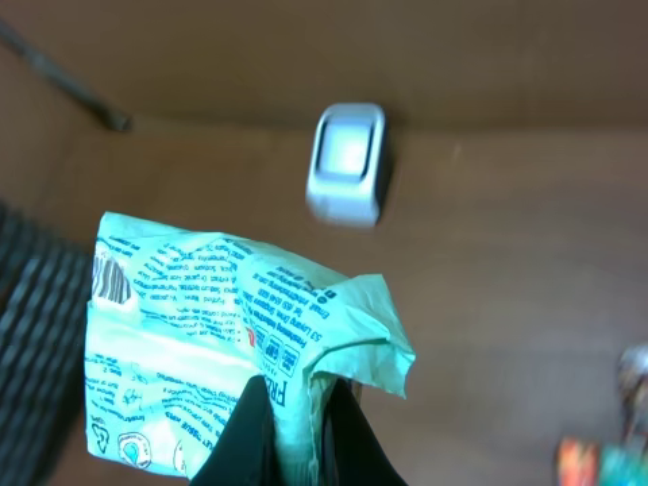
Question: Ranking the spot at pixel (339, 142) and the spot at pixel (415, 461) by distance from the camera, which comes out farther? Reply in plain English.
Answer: The spot at pixel (339, 142) is the more distant one.

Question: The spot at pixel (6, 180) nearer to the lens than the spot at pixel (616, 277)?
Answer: No

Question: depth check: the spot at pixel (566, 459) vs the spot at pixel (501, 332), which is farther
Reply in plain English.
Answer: That's the spot at pixel (501, 332).

